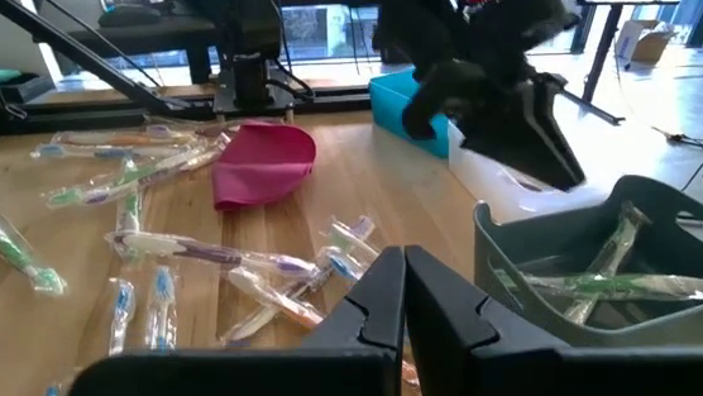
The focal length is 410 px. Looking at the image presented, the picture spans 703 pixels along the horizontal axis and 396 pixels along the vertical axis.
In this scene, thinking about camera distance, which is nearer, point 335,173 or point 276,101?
point 335,173

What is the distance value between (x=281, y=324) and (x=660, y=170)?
257.7cm

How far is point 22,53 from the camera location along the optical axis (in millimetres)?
2926

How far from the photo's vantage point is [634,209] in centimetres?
37.6

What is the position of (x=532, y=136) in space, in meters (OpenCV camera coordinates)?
(0.124, -0.042, 0.273)

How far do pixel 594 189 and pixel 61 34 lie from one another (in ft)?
2.25

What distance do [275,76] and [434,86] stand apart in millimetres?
506

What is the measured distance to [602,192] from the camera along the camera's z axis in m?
0.39

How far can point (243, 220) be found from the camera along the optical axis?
0.44m

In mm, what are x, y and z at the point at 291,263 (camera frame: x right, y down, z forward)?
(-52, 57, 360)

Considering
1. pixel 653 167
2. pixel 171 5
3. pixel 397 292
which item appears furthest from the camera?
pixel 653 167

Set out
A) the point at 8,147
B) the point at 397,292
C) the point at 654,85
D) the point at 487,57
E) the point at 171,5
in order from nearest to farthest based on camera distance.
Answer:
the point at 397,292 → the point at 487,57 → the point at 8,147 → the point at 171,5 → the point at 654,85

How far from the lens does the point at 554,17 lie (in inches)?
10.33

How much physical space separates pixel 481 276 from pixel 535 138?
0.12m

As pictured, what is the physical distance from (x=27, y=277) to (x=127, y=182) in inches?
5.81

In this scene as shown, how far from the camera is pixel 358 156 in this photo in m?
0.57

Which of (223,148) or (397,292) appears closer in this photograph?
(397,292)

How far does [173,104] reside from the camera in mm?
646

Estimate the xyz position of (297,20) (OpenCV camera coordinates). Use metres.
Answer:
(-0.458, -1.521, 3.504)

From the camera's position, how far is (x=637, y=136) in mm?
2532

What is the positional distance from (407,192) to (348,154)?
0.12 metres

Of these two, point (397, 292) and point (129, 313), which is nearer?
point (397, 292)

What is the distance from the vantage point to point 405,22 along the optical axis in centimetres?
31.7
